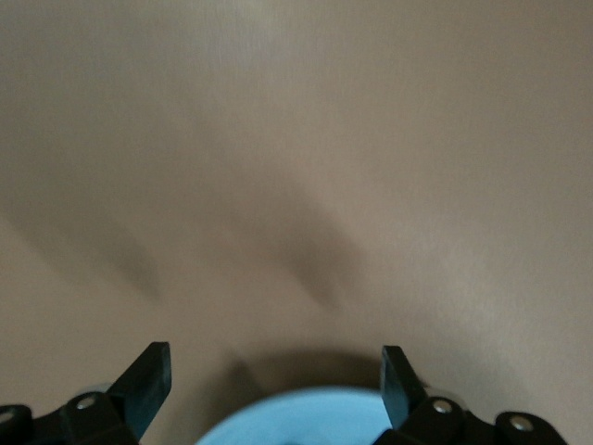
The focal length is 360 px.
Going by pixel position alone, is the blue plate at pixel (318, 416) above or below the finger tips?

Below

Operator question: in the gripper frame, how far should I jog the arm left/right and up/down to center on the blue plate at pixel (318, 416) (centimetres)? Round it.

Right 2 centimetres / down 4 centimetres

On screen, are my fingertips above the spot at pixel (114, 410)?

Yes

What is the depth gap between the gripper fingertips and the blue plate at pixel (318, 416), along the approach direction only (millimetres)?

26 millimetres

